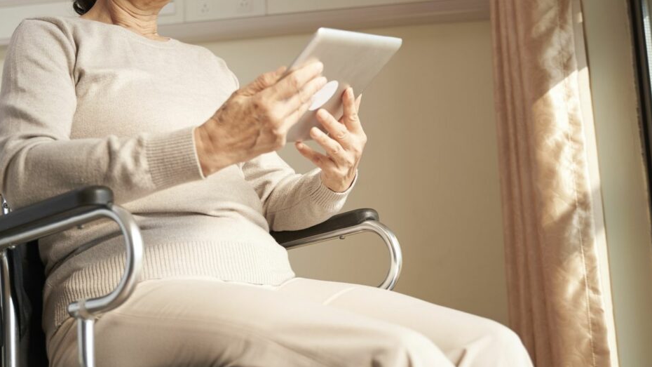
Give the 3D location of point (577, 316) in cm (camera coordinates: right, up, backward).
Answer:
(64, -34, -181)

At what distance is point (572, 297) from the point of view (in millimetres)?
1821

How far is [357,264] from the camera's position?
285 centimetres

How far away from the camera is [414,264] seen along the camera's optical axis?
2.81m

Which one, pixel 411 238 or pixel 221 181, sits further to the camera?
pixel 411 238

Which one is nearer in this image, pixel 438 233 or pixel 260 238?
pixel 260 238

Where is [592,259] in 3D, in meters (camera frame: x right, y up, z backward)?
(0.68, -0.20, -1.81)

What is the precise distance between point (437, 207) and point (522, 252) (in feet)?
2.11

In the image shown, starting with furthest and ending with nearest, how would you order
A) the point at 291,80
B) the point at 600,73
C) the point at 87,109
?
the point at 600,73 > the point at 87,109 > the point at 291,80

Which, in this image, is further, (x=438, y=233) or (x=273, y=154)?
(x=438, y=233)

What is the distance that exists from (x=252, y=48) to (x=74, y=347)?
6.91 feet

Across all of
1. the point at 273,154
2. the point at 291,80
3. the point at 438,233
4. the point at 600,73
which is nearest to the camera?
the point at 291,80

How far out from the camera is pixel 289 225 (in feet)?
4.87

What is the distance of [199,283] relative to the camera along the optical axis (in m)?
1.06

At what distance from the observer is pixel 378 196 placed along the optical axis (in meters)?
2.85

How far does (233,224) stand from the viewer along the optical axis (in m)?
1.23

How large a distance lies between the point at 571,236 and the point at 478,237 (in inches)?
37.6

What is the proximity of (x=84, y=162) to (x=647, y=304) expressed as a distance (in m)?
1.48

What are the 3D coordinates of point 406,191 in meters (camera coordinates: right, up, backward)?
(0.32, -0.03, -2.84)

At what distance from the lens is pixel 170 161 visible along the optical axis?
99 cm

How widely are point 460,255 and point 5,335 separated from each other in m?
1.97

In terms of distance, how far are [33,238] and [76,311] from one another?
0.14 meters

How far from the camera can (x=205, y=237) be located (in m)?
1.16
